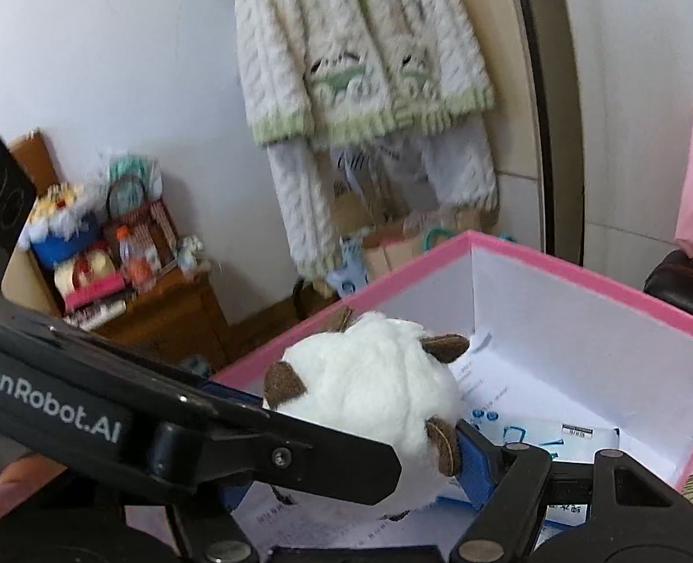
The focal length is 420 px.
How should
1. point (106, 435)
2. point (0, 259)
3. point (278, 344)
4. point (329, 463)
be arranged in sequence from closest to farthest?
point (106, 435) → point (329, 463) → point (0, 259) → point (278, 344)

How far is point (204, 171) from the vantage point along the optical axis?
1345mm

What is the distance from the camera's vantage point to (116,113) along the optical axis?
3.691 feet

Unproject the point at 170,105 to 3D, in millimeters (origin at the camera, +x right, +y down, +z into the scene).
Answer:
(-557, -574, 1209)

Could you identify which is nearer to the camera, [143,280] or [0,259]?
[0,259]

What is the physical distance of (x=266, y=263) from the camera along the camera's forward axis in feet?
5.170

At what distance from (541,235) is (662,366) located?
0.972m

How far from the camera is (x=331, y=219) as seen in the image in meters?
0.987

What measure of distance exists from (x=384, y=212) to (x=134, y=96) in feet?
3.124

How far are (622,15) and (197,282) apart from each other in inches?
45.28

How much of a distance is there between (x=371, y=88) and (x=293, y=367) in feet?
2.643

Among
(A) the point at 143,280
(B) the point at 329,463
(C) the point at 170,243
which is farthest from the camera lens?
(C) the point at 170,243

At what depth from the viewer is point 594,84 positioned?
0.678 metres

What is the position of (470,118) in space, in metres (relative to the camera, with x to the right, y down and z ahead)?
(0.313, -0.425, 1.012)

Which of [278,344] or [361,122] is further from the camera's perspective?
[361,122]

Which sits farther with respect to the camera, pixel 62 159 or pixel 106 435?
pixel 62 159

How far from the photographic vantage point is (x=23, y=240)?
37.34 inches

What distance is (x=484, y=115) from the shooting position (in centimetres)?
104.6

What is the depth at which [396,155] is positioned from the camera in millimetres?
1318

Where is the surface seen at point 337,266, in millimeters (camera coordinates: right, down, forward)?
(-23, -36, 1040)

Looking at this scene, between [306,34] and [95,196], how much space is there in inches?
28.74

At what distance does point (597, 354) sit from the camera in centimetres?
24.1

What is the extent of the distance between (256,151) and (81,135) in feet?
1.975
